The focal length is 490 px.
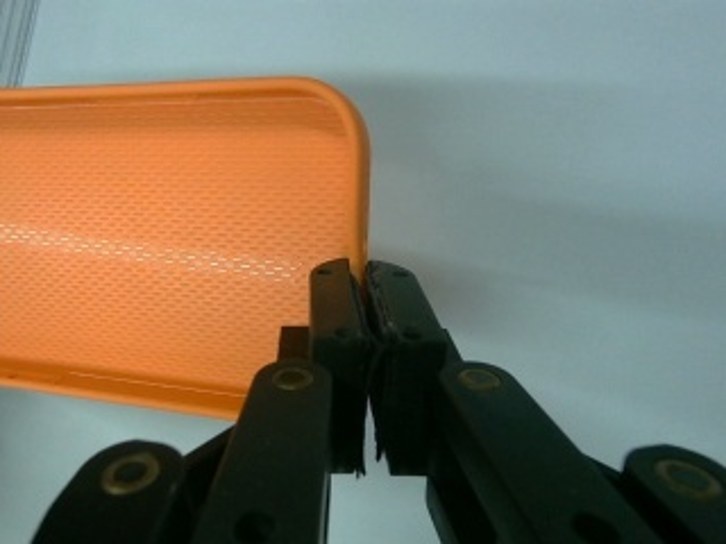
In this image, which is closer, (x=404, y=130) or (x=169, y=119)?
(x=169, y=119)

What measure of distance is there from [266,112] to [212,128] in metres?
0.012

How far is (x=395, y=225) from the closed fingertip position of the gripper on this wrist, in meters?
0.064

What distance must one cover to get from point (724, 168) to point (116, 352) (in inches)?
6.47

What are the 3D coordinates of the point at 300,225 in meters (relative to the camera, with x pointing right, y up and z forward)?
(-0.013, 0.009, 0.099)

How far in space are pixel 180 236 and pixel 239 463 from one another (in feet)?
0.202

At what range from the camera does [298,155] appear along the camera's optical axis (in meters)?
0.096

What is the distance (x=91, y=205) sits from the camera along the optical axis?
10.6cm

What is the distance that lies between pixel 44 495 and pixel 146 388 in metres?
0.184

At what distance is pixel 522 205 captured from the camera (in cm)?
15.7

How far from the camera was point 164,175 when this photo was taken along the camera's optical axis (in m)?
0.100

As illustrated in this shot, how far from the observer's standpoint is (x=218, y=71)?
0.195m

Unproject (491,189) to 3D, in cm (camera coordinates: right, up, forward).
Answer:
(4.0, 2.6, 16.0)

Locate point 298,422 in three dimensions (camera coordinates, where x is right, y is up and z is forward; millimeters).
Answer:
(-8, -19, 61)

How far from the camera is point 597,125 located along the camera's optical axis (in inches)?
5.92

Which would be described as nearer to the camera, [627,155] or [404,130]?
[627,155]

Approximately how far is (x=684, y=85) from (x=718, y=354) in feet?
0.243

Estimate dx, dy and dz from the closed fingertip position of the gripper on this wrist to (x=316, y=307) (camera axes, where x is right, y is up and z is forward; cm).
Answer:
(-0.5, 0.3, -3.9)

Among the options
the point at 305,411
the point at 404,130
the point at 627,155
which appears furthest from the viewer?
the point at 404,130

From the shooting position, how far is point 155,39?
20.7cm

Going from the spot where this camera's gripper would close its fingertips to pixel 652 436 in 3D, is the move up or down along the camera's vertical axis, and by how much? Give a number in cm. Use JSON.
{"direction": "down", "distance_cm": 3.8}

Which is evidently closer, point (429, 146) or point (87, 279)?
point (87, 279)

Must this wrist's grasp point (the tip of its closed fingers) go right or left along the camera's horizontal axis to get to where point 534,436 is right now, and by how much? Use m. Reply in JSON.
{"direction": "right", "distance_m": 0.023}

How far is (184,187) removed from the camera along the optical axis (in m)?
0.099

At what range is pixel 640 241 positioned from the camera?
14.7 cm

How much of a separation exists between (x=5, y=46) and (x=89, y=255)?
212mm

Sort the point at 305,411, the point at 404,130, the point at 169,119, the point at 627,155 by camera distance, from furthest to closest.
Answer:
the point at 404,130 > the point at 627,155 > the point at 169,119 > the point at 305,411
